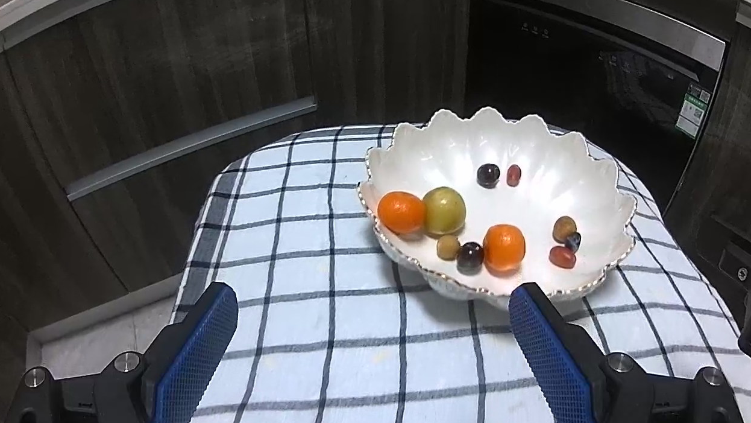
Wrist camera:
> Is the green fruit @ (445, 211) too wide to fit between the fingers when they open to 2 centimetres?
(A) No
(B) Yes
B
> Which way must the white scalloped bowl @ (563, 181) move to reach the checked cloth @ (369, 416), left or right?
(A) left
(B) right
A
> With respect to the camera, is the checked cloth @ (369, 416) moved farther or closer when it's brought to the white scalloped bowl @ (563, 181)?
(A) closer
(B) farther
B
